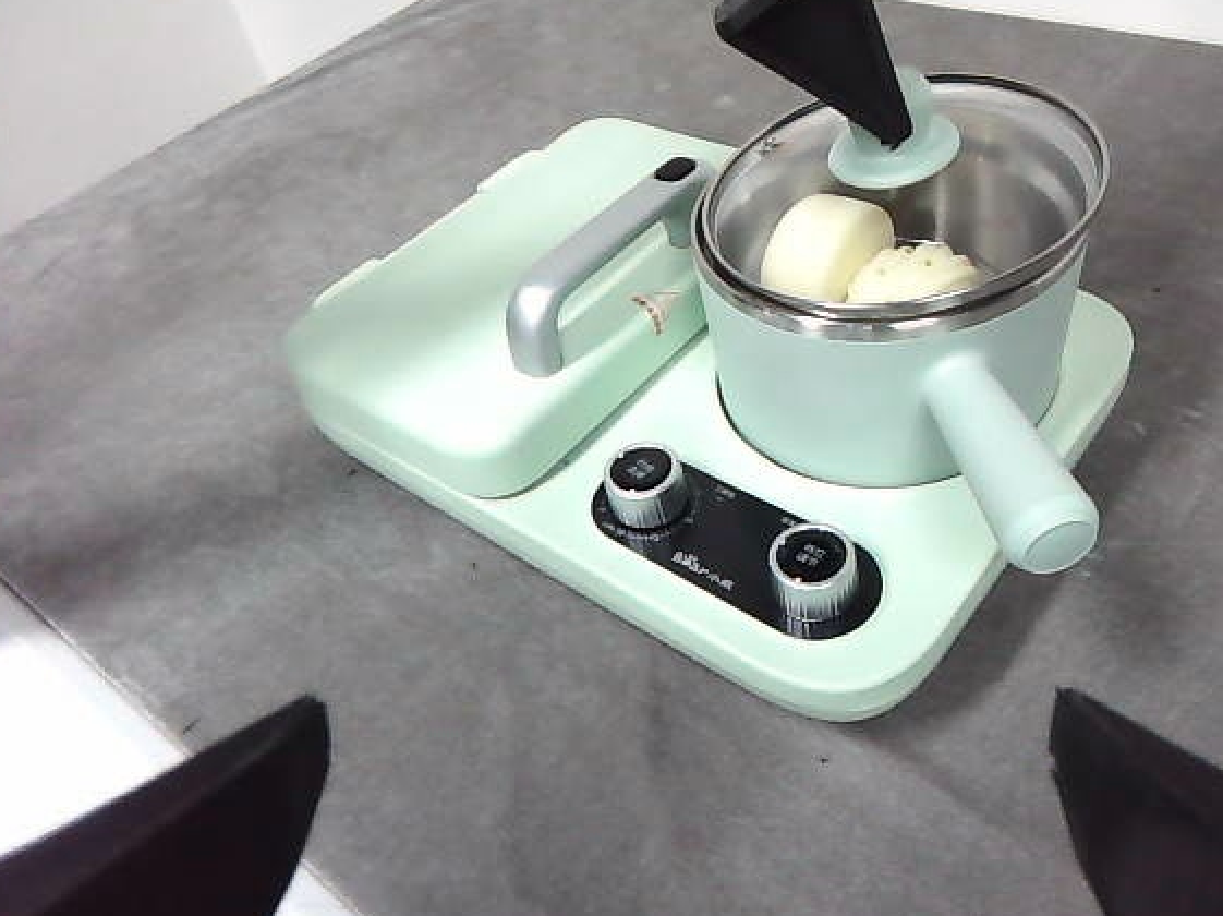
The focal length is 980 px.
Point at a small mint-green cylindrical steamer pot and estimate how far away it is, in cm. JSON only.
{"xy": [912, 393], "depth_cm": 36.5}
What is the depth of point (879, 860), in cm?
36.1
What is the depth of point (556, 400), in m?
0.434
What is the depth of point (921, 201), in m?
0.406
